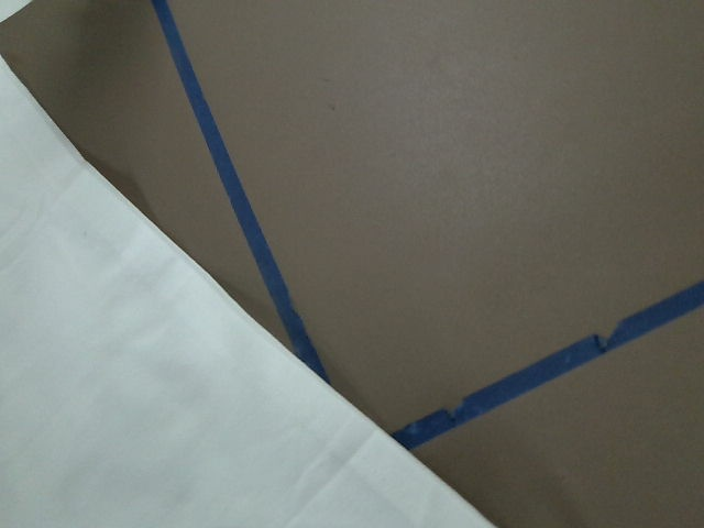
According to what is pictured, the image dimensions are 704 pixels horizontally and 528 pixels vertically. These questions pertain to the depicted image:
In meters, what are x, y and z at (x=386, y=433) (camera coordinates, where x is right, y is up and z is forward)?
(0.015, -0.079, 0.235)

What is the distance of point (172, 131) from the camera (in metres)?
0.322

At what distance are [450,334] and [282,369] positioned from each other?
0.085m

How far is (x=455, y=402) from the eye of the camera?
0.764ft

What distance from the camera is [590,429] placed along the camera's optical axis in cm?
21.7

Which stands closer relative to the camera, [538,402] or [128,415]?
[538,402]

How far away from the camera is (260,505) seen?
234 millimetres

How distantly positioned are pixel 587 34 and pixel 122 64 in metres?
0.298

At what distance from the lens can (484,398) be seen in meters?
0.231

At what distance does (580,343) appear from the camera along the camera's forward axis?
23.1cm

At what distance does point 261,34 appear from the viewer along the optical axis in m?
0.334

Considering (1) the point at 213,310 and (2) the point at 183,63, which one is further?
(2) the point at 183,63

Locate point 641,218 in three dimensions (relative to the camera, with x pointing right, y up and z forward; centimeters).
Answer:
(13.7, 2.1, 24.2)

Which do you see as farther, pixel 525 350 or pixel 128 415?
pixel 128 415

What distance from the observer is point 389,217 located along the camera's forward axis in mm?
272

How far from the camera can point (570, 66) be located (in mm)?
279

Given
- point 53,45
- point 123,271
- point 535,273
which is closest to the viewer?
point 535,273

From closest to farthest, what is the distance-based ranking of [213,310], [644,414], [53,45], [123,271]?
1. [644,414]
2. [213,310]
3. [123,271]
4. [53,45]

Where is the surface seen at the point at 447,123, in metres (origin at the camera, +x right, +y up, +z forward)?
(0.052, 0.077, 0.284)

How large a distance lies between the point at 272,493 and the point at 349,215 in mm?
144

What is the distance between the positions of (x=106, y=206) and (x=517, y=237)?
0.794 ft

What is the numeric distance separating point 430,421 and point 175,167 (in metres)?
0.211

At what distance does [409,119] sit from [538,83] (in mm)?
72
